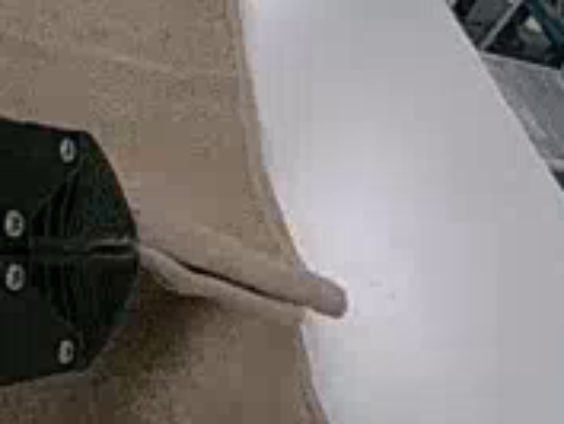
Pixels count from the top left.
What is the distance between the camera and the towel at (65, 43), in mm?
373
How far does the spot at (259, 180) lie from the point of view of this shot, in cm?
36
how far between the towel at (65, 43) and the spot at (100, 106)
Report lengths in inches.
2
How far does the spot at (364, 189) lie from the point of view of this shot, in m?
0.40
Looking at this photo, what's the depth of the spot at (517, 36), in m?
2.75
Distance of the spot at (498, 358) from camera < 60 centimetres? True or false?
true
